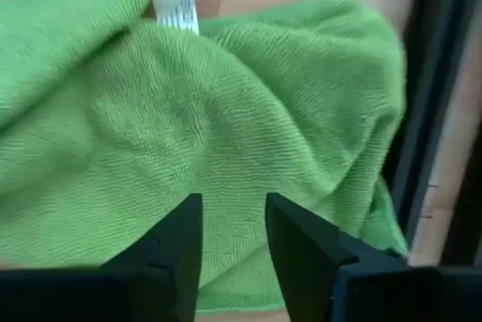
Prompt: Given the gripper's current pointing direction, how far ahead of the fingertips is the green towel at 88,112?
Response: About 4.3cm.

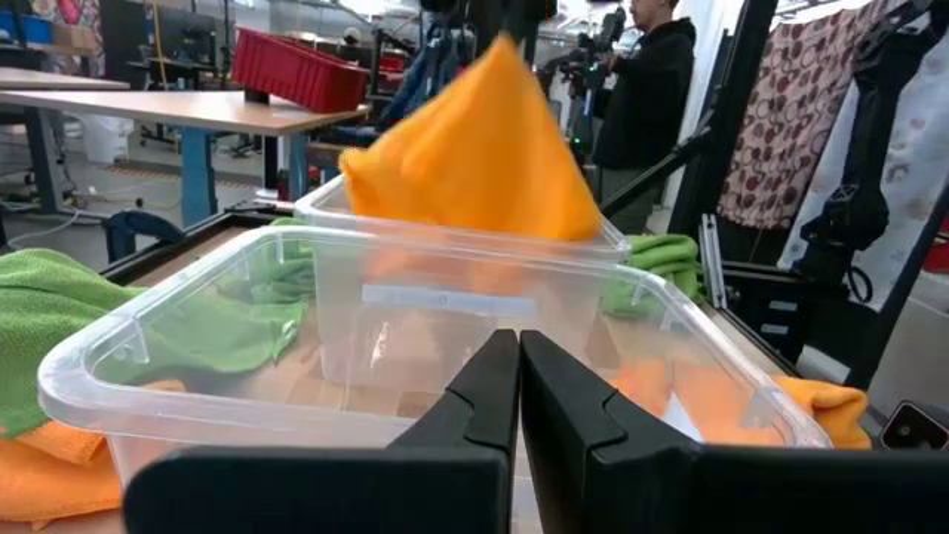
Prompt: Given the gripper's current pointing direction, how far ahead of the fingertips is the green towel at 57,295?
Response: About 17.5cm.

